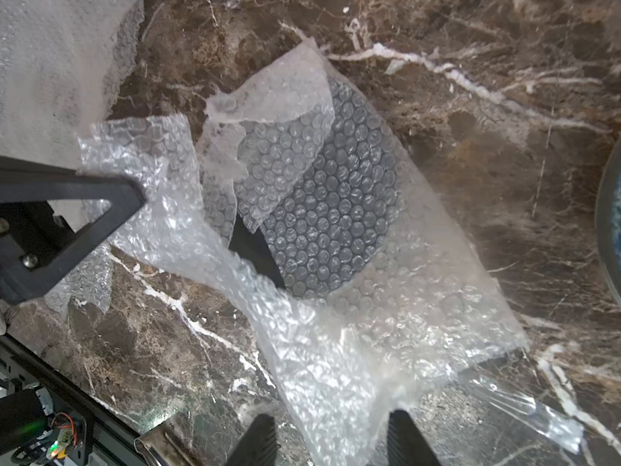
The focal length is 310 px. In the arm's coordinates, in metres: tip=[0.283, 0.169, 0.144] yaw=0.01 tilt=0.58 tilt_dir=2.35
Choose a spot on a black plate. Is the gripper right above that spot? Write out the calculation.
Black plate: at (329, 193)
Spot straight below the gripper: (411, 319)
Offset right in the picture ≈ -0.044 m
Offset up in the picture ≈ 0.078 m
Picture right, in the arm's axes = (cos(yaw), sin(yaw)) = (cos(0.01), sin(0.01)) = (1.000, 0.010)
Picture up, in the arm's axes = (-sin(yaw), cos(yaw)) = (-0.010, 1.000)
Move = offset right × picture right + offset up × picture up = -0.044 × (1.000, 0.010) + 0.078 × (-0.010, 1.000) = (-0.045, 0.078) m
New position = tip + move = (0.283, 0.169) + (-0.045, 0.078) = (0.238, 0.247) m
Length of the move = √((-0.045)² + 0.078²) = 0.090 m
Lined up (within 0.02 m)? 0.090 ≥ 0.02, so no
